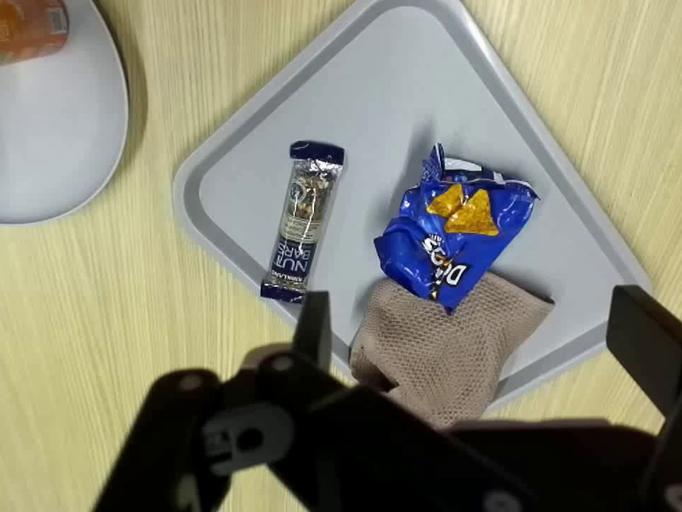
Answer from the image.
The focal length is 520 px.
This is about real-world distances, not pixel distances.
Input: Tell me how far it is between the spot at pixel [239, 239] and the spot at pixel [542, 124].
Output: About 0.290 meters apart.
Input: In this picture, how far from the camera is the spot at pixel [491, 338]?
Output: The camera is 0.495 meters from the spot at pixel [491, 338].
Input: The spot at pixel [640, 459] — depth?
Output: The spot at pixel [640, 459] sits about 0.082 meters away.
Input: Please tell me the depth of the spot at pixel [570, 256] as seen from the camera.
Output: The spot at pixel [570, 256] sits about 0.489 meters away.
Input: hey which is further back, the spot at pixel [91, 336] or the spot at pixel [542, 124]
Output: Probably the spot at pixel [91, 336].
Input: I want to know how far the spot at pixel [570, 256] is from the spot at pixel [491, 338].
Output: About 0.109 meters apart.
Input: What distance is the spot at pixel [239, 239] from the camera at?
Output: 0.501 meters.
